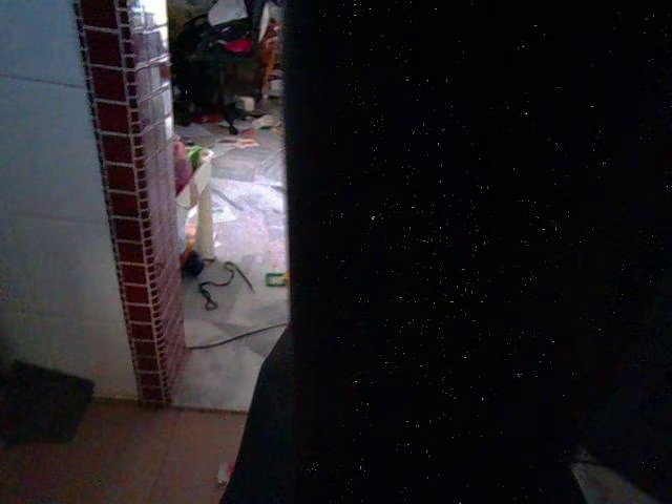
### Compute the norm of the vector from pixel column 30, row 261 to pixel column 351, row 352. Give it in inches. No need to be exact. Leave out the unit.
36

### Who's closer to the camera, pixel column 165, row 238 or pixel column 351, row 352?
pixel column 351, row 352

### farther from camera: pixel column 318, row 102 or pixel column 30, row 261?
pixel column 30, row 261

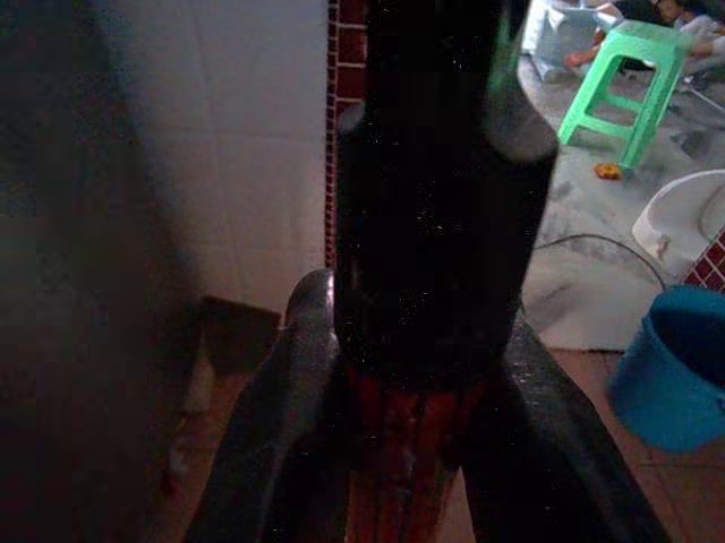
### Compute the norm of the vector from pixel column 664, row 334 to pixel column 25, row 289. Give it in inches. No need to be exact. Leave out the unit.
42

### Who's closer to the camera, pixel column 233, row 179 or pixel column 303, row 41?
pixel column 303, row 41

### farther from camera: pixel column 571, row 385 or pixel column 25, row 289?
pixel column 25, row 289

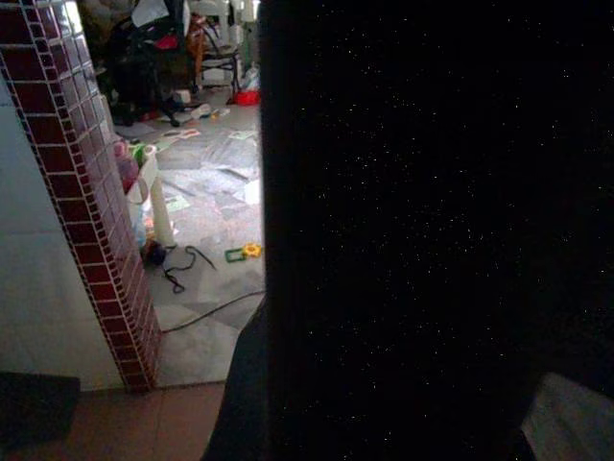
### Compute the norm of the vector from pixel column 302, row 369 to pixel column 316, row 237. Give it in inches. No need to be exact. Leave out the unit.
1

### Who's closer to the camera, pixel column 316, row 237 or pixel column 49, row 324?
pixel column 316, row 237

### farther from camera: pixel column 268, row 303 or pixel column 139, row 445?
pixel column 139, row 445

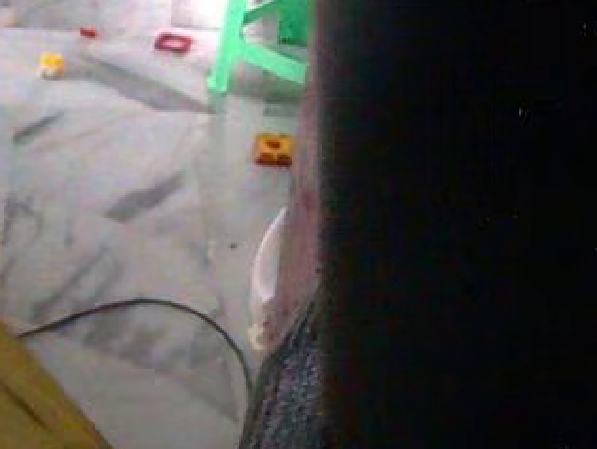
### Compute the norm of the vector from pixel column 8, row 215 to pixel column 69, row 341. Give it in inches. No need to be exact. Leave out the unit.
11

